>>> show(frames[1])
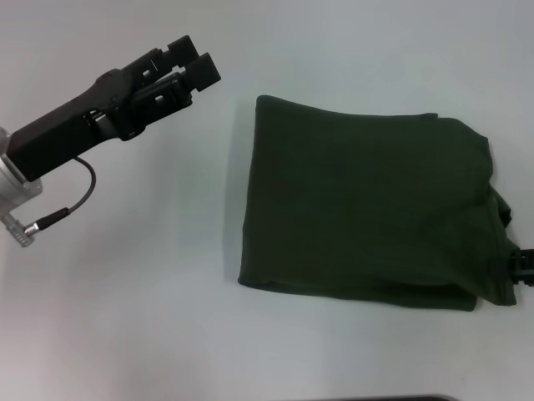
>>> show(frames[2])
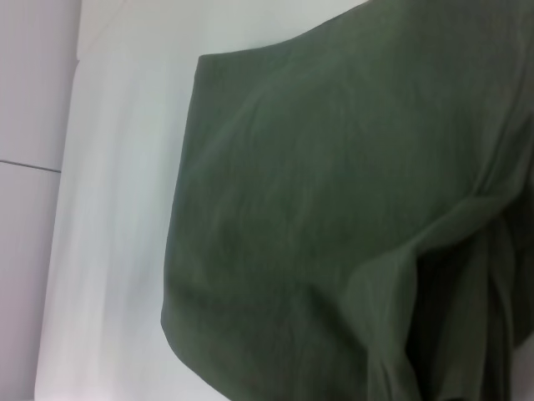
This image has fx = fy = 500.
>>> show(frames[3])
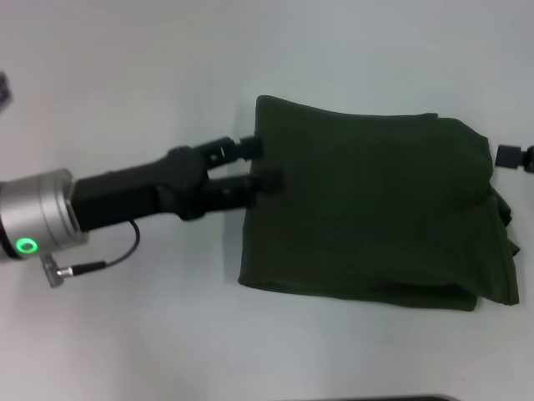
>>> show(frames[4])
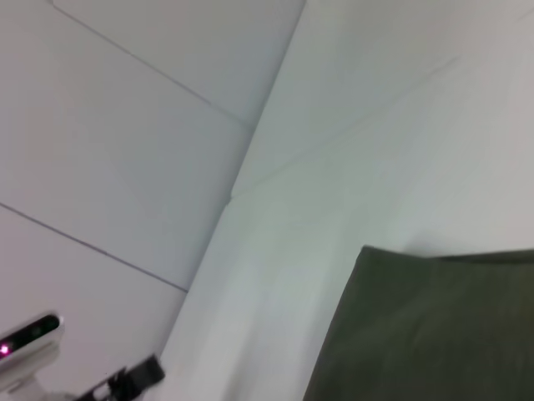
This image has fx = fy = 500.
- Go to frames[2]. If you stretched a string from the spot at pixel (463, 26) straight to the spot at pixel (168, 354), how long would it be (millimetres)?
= 351
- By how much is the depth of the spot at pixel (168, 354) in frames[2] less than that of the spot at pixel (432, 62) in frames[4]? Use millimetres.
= 116
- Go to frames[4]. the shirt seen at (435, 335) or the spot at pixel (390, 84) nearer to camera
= shirt seen at (435, 335)
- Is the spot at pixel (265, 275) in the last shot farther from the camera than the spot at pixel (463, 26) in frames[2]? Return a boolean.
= true
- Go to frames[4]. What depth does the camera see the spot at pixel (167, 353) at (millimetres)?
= 932
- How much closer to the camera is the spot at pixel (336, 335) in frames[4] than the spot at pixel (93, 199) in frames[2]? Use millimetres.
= 330
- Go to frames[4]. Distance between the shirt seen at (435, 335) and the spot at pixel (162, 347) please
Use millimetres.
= 755
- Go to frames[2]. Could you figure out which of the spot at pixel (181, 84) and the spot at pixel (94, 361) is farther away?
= spot at pixel (94, 361)
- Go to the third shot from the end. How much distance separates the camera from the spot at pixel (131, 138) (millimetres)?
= 615
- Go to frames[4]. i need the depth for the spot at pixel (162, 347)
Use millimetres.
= 972
